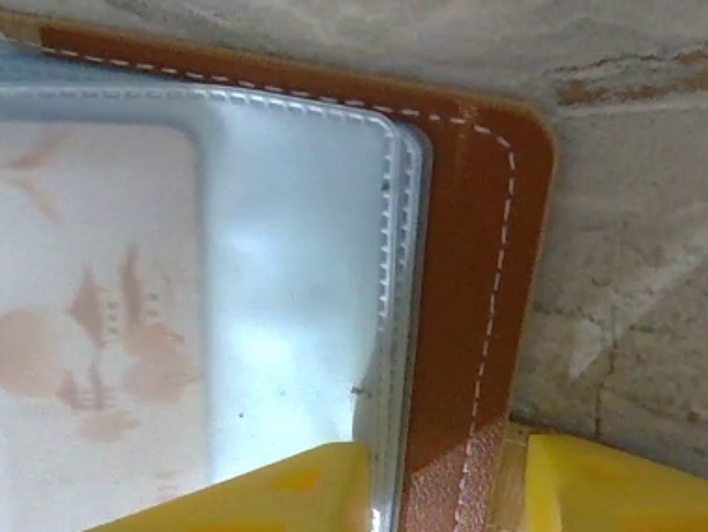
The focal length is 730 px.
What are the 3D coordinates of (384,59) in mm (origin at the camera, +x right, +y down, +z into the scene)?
(3, -21, 74)

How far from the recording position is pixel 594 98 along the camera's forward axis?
6.9cm

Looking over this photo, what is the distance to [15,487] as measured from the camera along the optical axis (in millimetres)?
115

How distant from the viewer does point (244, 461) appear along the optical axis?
0.103 m

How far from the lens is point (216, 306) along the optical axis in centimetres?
9.0

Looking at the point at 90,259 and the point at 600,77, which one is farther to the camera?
the point at 90,259

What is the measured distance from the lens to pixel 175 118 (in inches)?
3.14

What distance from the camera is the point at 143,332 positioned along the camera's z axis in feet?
0.309

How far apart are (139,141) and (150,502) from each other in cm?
5.5

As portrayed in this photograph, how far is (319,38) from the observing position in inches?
2.98

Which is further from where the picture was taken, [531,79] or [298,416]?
[298,416]

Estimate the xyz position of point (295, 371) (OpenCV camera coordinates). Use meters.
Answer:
(-0.007, 0.013, 0.092)

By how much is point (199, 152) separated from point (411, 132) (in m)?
0.023

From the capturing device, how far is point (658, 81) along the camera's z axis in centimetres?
6.6

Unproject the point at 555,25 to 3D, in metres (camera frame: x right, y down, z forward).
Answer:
(0.019, -0.023, 0.067)

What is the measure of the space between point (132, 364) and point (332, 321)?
0.028 metres

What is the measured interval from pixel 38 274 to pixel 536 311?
0.196 feet

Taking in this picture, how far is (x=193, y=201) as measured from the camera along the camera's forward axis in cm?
8.4
